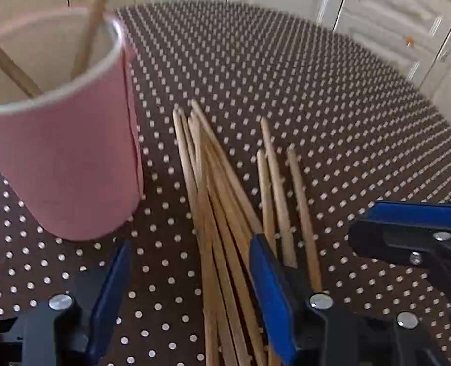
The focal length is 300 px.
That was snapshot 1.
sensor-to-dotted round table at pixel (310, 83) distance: 28.7 centimetres.
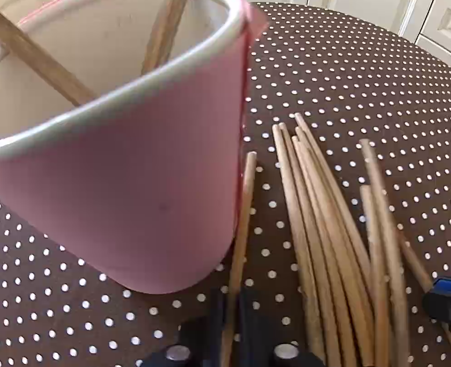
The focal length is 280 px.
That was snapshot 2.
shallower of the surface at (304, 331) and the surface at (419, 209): The surface at (304, 331).
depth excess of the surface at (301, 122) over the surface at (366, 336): 7.3 centimetres.
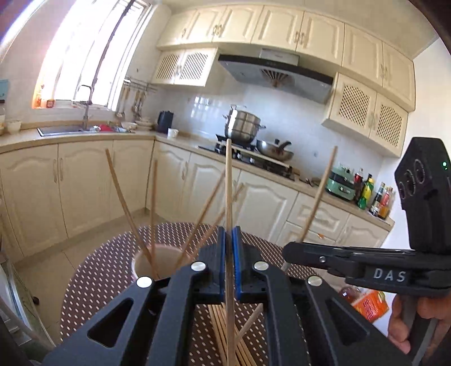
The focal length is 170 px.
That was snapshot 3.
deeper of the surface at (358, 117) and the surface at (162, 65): The surface at (162, 65).
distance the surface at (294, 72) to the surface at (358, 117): 60.9 centimetres.
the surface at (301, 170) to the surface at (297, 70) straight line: 90.7 centimetres.
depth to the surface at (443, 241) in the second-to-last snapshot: 13.7 centimetres.
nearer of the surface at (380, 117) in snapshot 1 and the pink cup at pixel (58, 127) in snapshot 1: The pink cup at pixel (58, 127) in snapshot 1.
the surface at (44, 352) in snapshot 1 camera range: 5.3 centimetres.
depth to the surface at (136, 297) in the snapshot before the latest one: 12.4 centimetres.
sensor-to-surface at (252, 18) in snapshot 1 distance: 35.3 centimetres.
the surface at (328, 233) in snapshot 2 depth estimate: 13.7 centimetres.
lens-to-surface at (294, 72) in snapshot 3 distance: 94.8 centimetres.
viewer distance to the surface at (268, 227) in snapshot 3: 116.2 centimetres.
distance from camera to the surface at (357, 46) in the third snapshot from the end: 35.6 centimetres.
